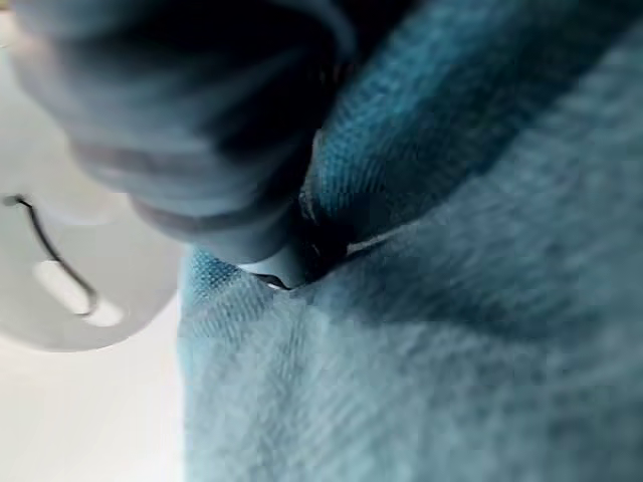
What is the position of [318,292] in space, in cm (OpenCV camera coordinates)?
(0.3, 1.0, 8.4)

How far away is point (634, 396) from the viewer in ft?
0.128

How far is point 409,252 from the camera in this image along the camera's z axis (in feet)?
0.204

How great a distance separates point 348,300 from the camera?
0.068 m

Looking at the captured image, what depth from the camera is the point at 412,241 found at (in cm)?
6.4

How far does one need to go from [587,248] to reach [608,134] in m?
0.018

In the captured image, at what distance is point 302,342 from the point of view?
7.3cm

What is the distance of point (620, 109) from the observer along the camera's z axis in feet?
0.130

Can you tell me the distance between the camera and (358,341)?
6.1 cm

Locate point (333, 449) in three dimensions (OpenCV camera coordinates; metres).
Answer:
(0.005, 0.034, 0.056)

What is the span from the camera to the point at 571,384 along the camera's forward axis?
2.09 inches

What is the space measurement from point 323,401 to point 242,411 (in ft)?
0.090

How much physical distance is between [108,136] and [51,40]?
0.048 ft

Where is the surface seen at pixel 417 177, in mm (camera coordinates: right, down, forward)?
(23, -16, 65)

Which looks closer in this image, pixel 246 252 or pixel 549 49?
pixel 549 49

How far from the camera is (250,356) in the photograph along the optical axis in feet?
0.275

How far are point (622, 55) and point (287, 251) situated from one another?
7.4 centimetres

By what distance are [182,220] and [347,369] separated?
50 millimetres

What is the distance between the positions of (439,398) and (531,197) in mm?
37

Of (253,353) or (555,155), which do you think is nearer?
(555,155)
